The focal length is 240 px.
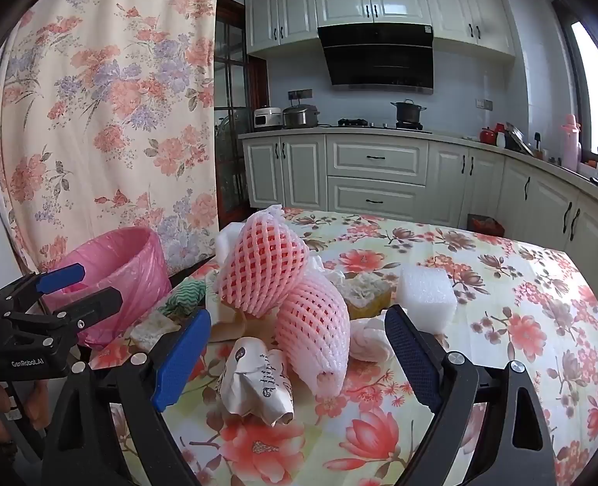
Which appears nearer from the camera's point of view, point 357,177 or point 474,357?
point 474,357

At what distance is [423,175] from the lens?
144.0cm

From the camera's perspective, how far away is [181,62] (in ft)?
1.654

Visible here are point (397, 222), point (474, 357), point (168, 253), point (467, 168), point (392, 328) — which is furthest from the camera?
point (467, 168)

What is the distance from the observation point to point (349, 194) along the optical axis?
1748 millimetres

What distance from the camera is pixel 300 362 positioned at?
171mm

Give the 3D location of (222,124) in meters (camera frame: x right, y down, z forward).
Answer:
(-0.708, -1.104, 1.959)

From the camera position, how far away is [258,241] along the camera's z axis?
193 mm

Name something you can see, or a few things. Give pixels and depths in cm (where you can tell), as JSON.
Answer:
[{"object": "white foam block", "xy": [425, 297], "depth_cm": 21.8}, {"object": "twisted white tissue", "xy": [371, 339], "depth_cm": 19.8}, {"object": "crumpled printed paper", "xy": [258, 382], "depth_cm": 16.1}, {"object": "pink foam net", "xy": [313, 339]}]

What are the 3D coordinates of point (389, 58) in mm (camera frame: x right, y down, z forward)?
(717, -1473, 1383)

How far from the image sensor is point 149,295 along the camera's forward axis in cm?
31.4

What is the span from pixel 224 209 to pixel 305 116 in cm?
113.3

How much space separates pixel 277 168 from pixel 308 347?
1885 mm

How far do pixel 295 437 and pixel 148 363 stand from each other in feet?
0.515

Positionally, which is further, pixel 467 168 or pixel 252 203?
pixel 252 203

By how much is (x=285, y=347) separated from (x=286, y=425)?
74 mm

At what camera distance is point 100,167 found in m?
0.402

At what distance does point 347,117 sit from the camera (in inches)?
76.38
